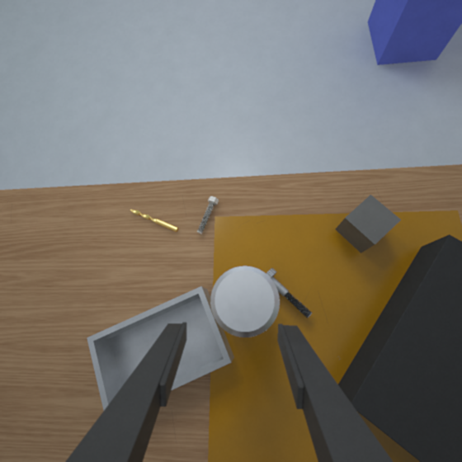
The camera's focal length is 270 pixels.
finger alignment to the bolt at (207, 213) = left 35mm; up 36mm
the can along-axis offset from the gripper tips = 65mm
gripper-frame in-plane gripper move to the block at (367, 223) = right 151mm; up 31mm
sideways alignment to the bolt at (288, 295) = right 64mm
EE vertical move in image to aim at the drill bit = up
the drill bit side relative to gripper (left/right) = left
